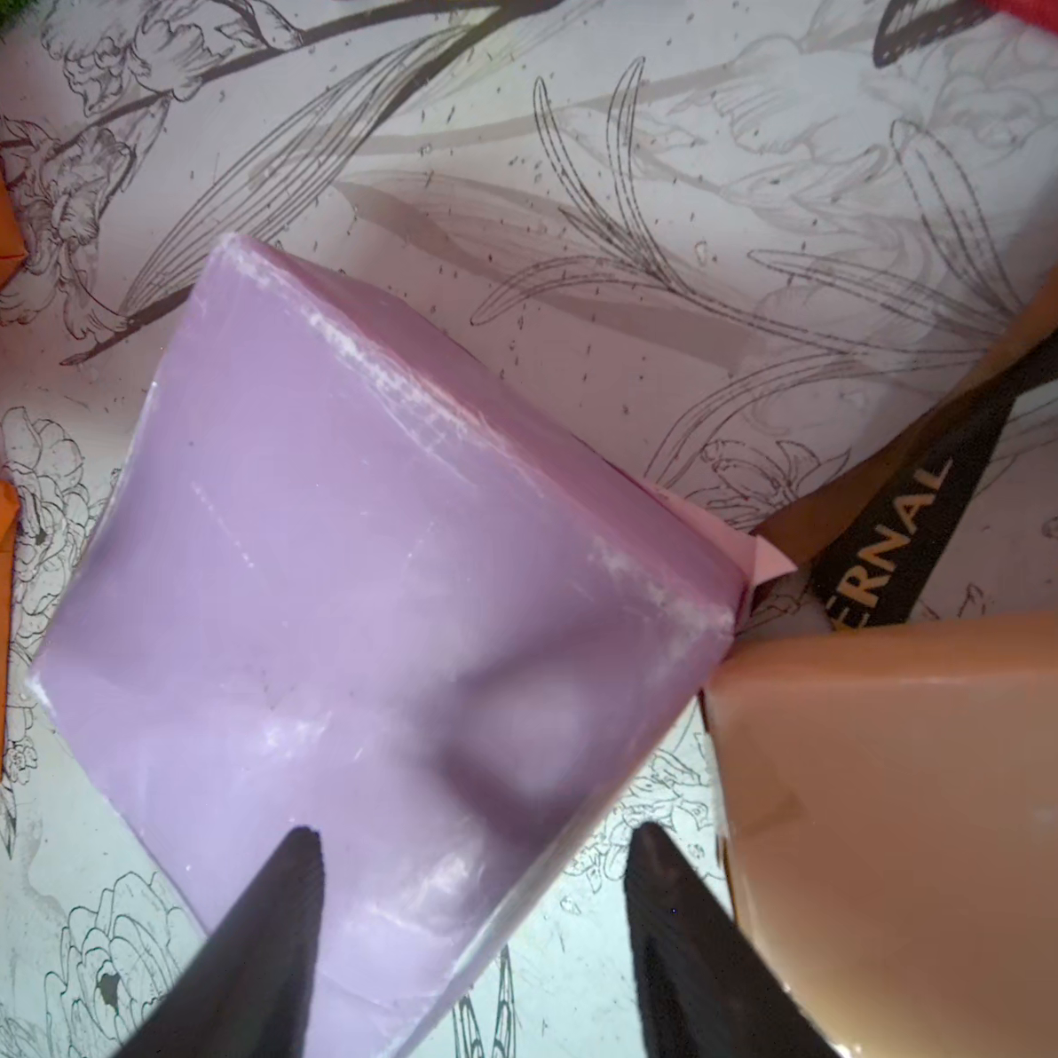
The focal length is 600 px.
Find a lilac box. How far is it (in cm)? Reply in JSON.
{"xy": [389, 630], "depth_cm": 11.7}
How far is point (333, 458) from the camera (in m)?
0.12
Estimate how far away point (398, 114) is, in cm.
20.9
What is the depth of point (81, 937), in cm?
26.9
